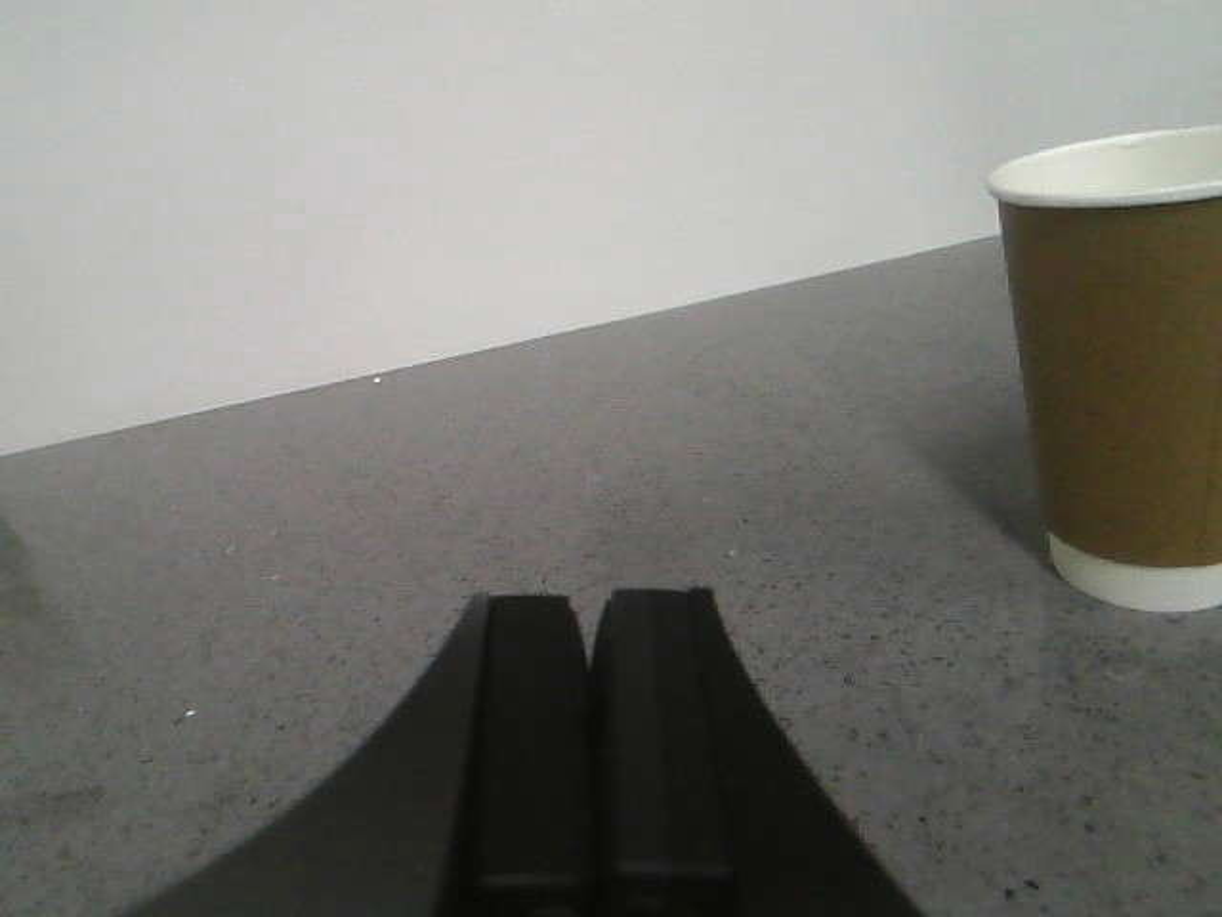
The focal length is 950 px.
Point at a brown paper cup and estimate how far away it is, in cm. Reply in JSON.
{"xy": [1110, 220], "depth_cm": 24.5}
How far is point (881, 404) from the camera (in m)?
0.471
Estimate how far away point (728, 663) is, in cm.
9.8
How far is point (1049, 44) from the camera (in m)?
0.680
